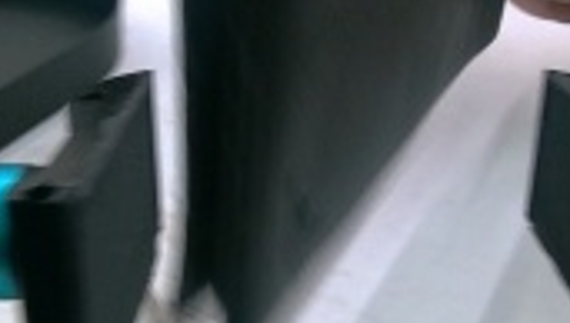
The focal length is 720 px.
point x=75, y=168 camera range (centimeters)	8.4
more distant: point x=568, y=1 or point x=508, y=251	point x=568, y=1
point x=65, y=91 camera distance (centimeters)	33.6
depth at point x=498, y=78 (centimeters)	41.3
